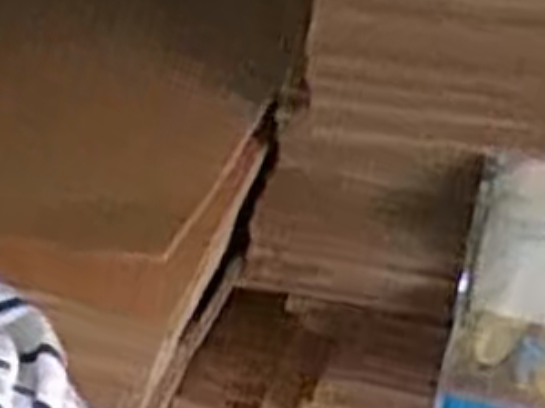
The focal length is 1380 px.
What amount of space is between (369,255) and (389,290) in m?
0.023

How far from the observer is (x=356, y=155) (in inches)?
29.66

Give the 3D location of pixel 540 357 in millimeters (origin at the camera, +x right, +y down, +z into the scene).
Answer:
(142, 82, 724)

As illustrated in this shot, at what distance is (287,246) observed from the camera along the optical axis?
2.578ft

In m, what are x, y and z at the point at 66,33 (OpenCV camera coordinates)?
(-0.137, -0.115, 0.939)

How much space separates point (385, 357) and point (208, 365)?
12.5cm

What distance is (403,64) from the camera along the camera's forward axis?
723 millimetres

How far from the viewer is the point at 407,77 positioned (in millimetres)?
724

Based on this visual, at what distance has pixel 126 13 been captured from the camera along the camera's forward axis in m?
0.916

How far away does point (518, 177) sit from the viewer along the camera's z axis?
0.712 m

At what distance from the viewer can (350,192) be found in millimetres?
763

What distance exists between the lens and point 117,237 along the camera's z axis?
0.678 metres

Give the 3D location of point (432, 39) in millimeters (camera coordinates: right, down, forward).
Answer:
(84, -87, 719)

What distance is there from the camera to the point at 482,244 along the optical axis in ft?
2.407
